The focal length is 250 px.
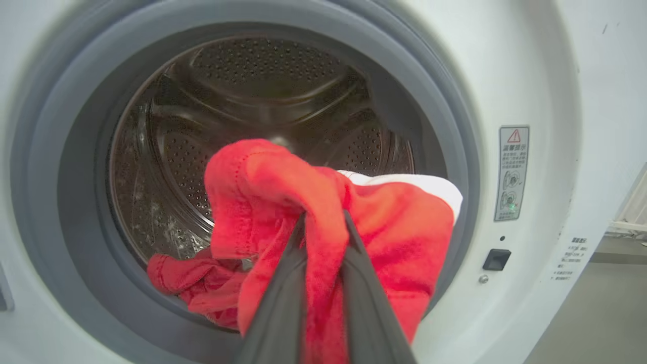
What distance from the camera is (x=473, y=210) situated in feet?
0.656

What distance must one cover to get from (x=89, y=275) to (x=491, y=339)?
1.178 ft

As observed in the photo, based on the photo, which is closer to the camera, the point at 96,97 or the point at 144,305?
the point at 96,97

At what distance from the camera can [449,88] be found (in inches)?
6.26

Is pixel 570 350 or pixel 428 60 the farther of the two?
pixel 570 350

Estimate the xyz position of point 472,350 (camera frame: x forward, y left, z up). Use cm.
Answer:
(24.4, -15.3, -17.5)

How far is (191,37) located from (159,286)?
0.784ft

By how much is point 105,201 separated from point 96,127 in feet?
0.249

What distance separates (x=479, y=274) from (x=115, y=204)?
0.341 metres

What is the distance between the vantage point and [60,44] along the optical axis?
11.8cm

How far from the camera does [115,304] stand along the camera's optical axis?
19.6 centimetres

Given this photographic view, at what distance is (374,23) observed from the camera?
0.139m

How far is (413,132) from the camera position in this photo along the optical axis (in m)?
0.193

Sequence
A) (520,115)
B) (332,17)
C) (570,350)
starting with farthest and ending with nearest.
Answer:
1. (570,350)
2. (520,115)
3. (332,17)

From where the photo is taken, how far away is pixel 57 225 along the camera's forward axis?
0.155m

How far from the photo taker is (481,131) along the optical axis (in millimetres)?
177

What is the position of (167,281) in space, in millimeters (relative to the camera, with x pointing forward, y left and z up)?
(251, 158, -107)
